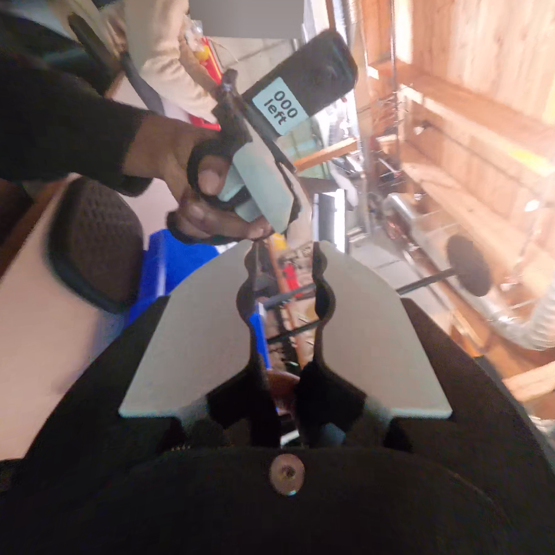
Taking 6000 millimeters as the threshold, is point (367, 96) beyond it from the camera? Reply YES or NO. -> NO
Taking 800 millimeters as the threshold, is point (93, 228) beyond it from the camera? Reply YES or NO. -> NO
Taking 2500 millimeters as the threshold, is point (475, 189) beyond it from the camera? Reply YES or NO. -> YES
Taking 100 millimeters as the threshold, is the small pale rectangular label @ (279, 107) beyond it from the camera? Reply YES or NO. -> YES
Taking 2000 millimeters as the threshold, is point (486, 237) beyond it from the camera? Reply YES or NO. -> YES
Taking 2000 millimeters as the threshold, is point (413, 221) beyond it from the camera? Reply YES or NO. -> YES
